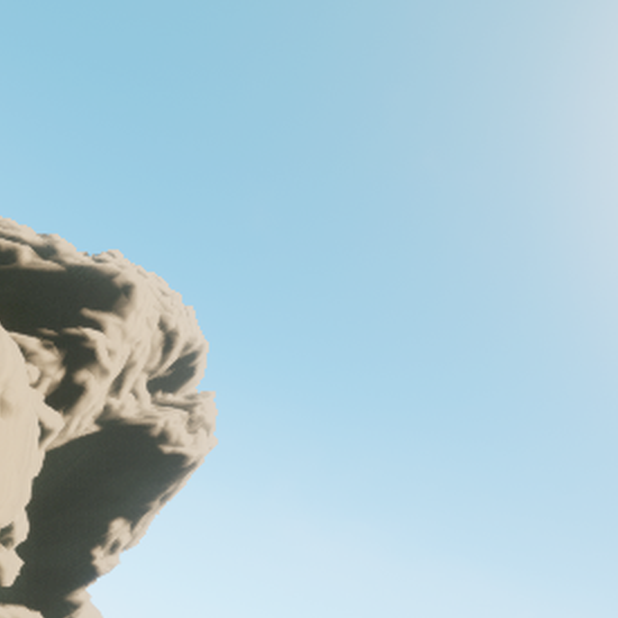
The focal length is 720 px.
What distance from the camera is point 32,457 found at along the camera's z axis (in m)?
30.9

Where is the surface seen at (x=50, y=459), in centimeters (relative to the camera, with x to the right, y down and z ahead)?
(-1860, 1097, 4934)

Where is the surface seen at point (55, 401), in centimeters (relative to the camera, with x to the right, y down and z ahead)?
(-1655, 622, 4541)

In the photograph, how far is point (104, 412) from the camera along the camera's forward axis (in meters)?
52.3

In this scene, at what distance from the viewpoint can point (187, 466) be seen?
59.3 m

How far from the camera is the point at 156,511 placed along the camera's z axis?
63.7 m

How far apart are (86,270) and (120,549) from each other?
26.3 meters

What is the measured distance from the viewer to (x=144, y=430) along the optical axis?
178 ft

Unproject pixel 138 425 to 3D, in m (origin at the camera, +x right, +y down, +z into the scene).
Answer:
(-13.24, 9.28, 53.89)

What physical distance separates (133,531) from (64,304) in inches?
991

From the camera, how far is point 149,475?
57.0 meters

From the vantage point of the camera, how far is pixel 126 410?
5427cm

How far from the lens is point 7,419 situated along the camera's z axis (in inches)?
1166

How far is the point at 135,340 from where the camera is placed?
52945 mm
